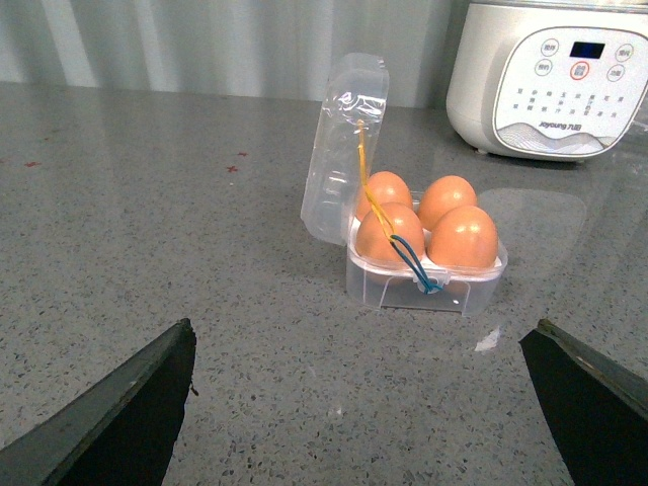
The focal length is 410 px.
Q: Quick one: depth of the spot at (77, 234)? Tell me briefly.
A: The depth at the spot at (77, 234) is 31.1 cm.
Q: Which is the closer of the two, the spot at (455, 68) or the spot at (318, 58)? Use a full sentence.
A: In this photo, of the spot at (455, 68) and the spot at (318, 58), the one closer to the camera is the spot at (455, 68).
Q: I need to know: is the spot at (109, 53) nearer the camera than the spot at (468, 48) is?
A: no
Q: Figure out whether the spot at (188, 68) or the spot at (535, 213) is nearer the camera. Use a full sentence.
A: Between the spot at (535, 213) and the spot at (188, 68), the one that comes first in depth is the spot at (535, 213).
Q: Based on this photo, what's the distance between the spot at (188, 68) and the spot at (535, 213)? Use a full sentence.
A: Taking depth into account, the spot at (188, 68) and the spot at (535, 213) are 61.8 cm apart.
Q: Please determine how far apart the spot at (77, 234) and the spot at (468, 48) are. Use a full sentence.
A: Between the spot at (77, 234) and the spot at (468, 48), the distance is 47.1 cm.
